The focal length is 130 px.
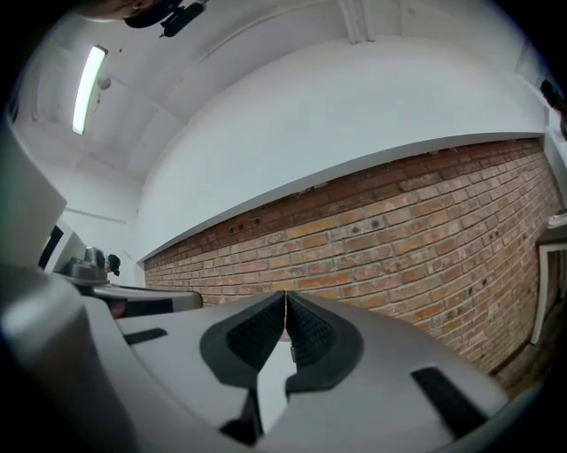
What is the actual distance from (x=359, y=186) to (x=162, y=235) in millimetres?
1578

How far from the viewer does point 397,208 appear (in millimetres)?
460

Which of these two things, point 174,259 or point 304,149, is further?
point 174,259

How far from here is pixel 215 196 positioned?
698 millimetres

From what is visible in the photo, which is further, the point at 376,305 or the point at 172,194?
the point at 172,194

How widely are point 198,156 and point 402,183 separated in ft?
4.575

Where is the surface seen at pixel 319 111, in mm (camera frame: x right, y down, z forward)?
(164, -564, 523)

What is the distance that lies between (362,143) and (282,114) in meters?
0.481

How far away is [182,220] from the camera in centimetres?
84.0

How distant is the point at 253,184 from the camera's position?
0.590m

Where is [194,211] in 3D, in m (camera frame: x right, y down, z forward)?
(-0.596, -0.096, 0.775)

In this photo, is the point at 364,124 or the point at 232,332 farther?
the point at 364,124

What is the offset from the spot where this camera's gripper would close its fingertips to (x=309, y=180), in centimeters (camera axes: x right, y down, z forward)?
(10.5, -24.0, 42.1)

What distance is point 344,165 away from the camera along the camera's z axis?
0.454m

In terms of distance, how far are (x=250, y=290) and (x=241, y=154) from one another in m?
0.752

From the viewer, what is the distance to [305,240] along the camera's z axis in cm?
59.8

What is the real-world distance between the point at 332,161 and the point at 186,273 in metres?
1.301

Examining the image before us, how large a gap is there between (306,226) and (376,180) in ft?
1.247

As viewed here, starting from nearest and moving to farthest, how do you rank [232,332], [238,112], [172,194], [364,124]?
[232,332]
[364,124]
[238,112]
[172,194]

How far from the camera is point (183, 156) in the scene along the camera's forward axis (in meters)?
1.105

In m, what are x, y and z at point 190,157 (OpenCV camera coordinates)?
(-0.870, -0.632, 1.002)

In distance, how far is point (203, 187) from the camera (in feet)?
2.563

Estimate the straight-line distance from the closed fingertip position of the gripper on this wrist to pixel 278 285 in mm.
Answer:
553

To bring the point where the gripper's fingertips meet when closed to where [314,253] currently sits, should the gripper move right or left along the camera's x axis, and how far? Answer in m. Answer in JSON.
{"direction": "right", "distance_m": 0.134}

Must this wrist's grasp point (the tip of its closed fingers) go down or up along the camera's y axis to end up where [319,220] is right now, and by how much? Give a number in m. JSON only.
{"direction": "up", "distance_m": 0.079}

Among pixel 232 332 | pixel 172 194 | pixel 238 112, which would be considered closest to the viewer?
pixel 232 332

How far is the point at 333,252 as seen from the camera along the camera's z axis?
0.538 metres
